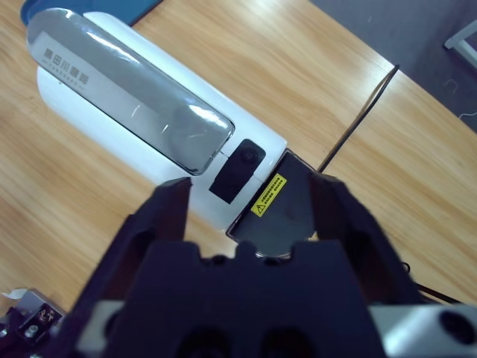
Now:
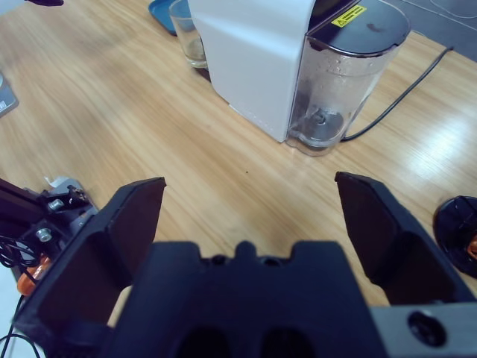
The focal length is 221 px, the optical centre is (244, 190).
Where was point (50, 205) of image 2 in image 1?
[27, 334]
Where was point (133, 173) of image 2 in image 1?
[85, 273]
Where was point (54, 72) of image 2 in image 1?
out of view
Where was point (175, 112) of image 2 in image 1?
[106, 194]
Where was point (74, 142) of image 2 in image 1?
[9, 245]
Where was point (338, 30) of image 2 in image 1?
[258, 221]
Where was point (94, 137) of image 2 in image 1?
[27, 237]
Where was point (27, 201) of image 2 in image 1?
[12, 347]
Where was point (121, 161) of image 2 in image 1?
[69, 262]
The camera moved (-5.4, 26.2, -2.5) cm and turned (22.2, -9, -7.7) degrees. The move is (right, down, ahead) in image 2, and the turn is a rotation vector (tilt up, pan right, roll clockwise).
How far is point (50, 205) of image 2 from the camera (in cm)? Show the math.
Same point in image 1: (27, 334)
Lens distortion: too large to triangulate
Depth ≈ 28.4 cm
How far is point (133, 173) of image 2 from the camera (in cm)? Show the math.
Same point in image 1: (85, 273)
Lens distortion: small
Corrected for the turn = (85, 273) rotated by (-22.2, 9, 7.7) degrees = (88, 351)
Disparity in y = 351 - 173 = 178 px
Pixels from centre = 351 - 190 = 161 px
Depth = (focal length × move down - pixels from centre × move ahead) / disparity = (221 × 26.2 - 161 × (-2.5)) / 178 = (5790.2 - (-402.5)) / 178 = 6192.7 / 178 = 34.8 cm
